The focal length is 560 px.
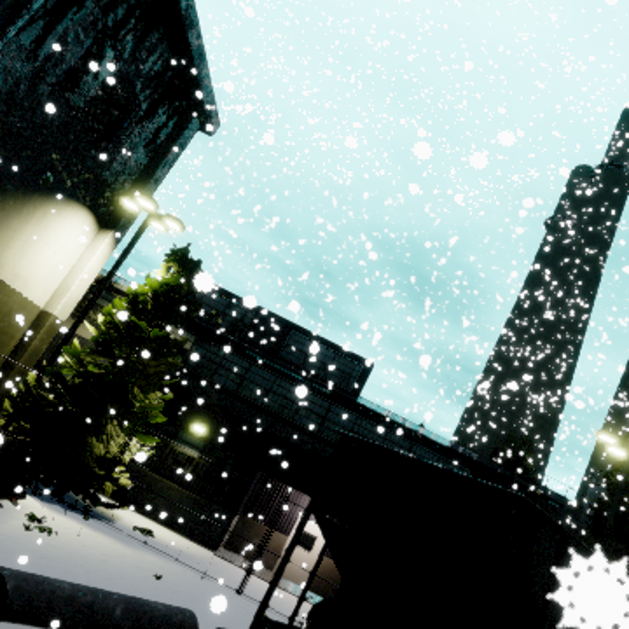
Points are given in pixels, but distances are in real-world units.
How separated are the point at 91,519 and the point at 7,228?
919 cm

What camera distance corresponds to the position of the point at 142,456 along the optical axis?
26.8 ft

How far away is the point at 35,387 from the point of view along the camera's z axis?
757 inches

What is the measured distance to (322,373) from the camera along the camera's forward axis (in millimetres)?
27633

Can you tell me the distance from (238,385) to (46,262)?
28.7 ft

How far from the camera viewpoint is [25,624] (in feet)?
29.0

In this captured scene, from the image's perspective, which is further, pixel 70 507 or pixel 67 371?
pixel 67 371

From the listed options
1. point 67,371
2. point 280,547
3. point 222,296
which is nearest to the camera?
point 67,371

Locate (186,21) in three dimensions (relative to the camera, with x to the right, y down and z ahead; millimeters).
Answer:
(-4203, -9788, 19140)

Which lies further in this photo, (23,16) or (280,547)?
(280,547)

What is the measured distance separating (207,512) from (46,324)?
30.8 feet

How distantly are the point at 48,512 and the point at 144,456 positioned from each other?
9819 millimetres

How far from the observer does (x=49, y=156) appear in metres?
17.8

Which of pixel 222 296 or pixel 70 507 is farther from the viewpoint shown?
pixel 222 296

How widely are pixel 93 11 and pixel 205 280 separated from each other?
15389 millimetres

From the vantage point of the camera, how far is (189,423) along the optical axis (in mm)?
23675

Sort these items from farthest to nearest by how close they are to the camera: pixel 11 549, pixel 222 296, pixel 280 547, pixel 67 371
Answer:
1. pixel 222 296
2. pixel 280 547
3. pixel 67 371
4. pixel 11 549

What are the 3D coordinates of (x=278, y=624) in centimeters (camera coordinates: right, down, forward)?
(-45, 423, 770)

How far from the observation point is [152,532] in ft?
63.3

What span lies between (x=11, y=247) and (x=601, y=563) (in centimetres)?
2010

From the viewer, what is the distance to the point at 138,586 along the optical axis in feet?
44.1

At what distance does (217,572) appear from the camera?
750 inches

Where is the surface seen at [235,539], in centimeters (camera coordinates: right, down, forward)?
(-327, 959, 2425)
